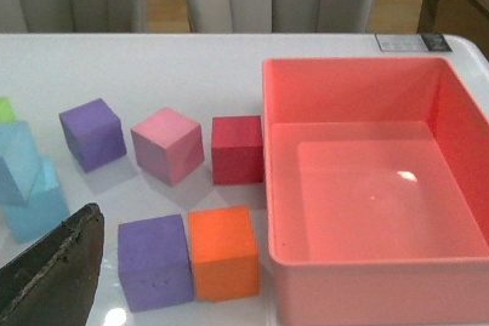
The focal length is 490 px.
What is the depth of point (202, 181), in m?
0.593
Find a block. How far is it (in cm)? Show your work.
Pixel: (154, 261)
Edges: (146, 219), (160, 307)
Apparent size = sqrt((160 - 146)^2 + (307 - 219)^2) = 89 px
True size ≈ 8.2 cm
Distance from the camera = focal length * true size / apparent size = 490 * 8.2 / 89 = 45.1 cm
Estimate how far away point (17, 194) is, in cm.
46.9
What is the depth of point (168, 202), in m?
0.562
